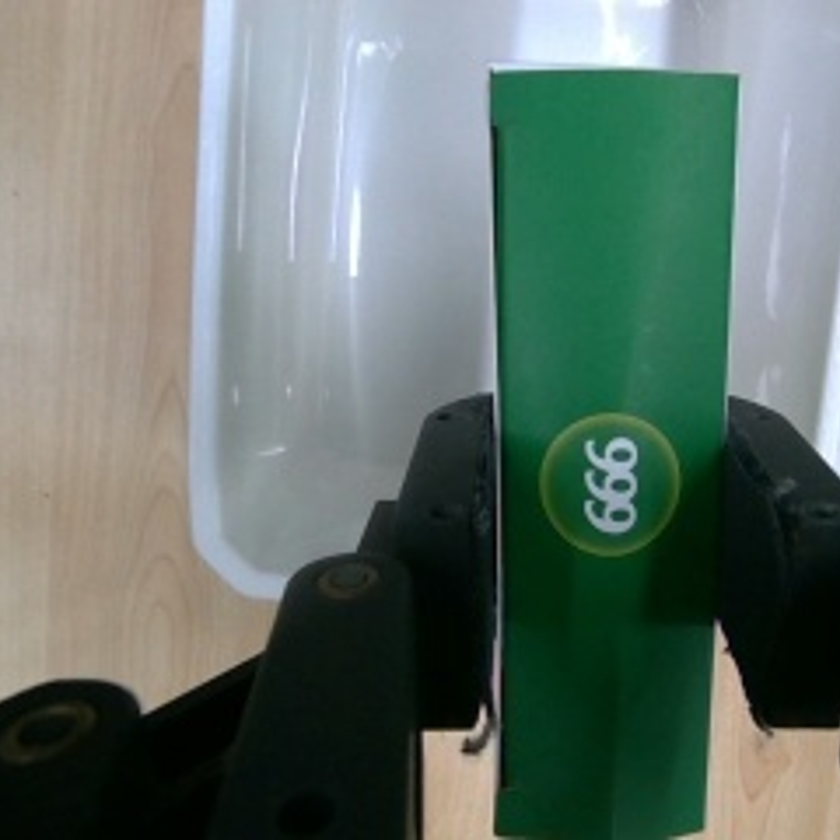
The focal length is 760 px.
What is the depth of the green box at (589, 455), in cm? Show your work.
Actual size: about 2.6 cm
Edges: (502, 455), (719, 455)
Size in the image = 719 - 502 = 217 px
Depth = focal length * actual size / size in the image = 760 * 2.6 / 217 = 9.1 cm
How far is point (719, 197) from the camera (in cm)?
8.4
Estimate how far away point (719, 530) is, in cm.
9.2
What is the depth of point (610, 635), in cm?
9.4
